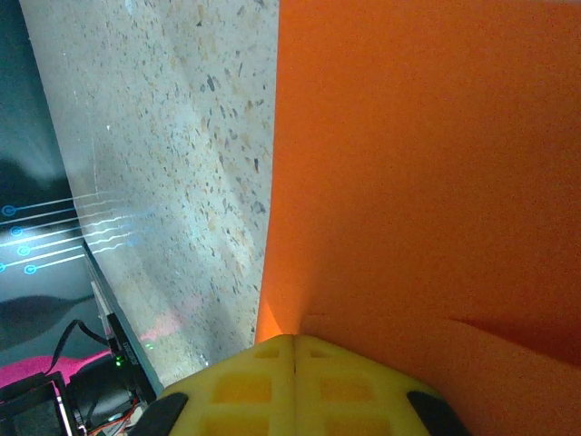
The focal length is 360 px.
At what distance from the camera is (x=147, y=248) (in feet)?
0.681

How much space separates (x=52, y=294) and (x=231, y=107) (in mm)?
719

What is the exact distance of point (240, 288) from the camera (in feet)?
0.374

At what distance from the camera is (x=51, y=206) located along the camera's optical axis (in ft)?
1.953

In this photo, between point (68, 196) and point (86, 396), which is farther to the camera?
point (68, 196)

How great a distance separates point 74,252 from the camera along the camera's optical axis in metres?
0.642

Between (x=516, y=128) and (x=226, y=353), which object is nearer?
(x=516, y=128)

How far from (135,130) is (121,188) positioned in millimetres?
73

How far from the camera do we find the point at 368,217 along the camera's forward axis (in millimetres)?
64

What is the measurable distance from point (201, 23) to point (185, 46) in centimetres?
1.2

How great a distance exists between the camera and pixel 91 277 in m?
0.644

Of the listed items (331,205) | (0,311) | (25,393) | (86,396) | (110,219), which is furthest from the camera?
(0,311)

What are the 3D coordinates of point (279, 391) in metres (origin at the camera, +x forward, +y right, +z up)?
(0.064, -0.002, -0.031)

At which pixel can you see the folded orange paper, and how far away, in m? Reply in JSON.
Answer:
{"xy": [427, 163], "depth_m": 0.053}

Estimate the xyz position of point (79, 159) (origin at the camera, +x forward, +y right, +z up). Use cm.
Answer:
(35.0, -21.1, 6.2)

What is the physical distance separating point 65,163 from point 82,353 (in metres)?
0.320

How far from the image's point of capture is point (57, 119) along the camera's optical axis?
1.334 ft

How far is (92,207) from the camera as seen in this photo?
0.376 meters
